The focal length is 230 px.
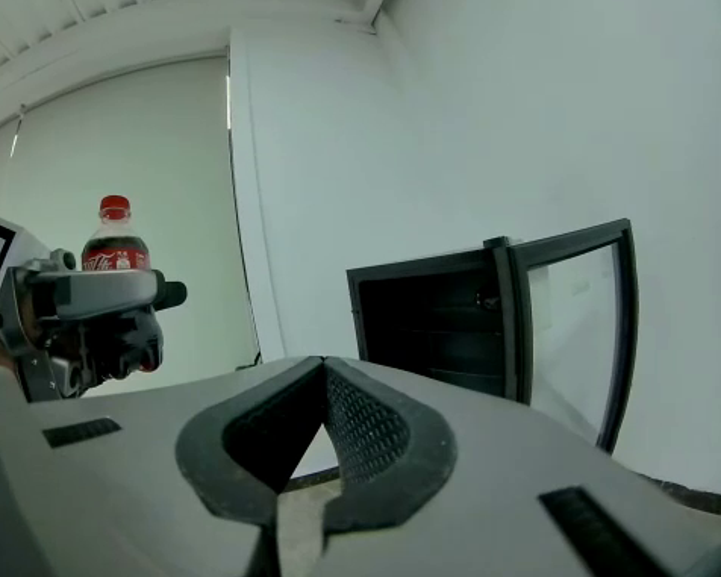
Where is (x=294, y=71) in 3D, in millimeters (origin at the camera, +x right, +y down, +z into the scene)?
(-310, -1135, 847)

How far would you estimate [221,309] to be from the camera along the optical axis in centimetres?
101.0

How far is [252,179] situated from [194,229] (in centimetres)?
41.8

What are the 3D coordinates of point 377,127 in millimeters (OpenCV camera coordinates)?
(118, -839, 1038)

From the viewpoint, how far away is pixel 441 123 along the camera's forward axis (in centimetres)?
98.2

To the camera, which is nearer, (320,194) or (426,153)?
(320,194)

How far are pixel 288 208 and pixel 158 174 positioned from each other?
77.0 centimetres

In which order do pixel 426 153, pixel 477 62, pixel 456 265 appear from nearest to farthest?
pixel 456 265
pixel 477 62
pixel 426 153

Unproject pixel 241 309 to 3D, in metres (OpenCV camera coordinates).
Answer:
(-0.583, 0.120, 1.046)

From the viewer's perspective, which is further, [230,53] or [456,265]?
[230,53]

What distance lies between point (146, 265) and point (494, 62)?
4.253 feet

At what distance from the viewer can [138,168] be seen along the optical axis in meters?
0.753

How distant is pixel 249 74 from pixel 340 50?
0.596 meters

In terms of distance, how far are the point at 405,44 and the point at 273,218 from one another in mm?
1318

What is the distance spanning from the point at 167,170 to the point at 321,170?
2.737ft

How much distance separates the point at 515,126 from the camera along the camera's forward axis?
2.344ft

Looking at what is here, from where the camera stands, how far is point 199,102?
82.5 centimetres

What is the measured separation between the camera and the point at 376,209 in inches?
41.54

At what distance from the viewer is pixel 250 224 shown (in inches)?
33.10

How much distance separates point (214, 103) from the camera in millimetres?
863

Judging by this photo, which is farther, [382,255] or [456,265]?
[382,255]

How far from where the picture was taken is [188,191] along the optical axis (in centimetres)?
88.6

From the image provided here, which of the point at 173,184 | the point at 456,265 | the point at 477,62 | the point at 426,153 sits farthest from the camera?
the point at 426,153
